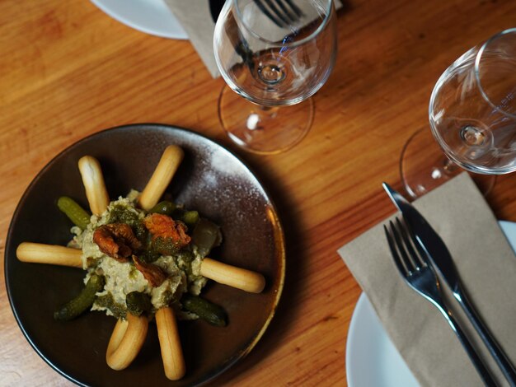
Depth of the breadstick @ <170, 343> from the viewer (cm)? 65.7
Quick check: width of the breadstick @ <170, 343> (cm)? 1.5
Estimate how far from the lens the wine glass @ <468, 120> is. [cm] 69.2
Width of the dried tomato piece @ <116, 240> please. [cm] 2.6
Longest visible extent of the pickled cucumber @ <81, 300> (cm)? 4.7
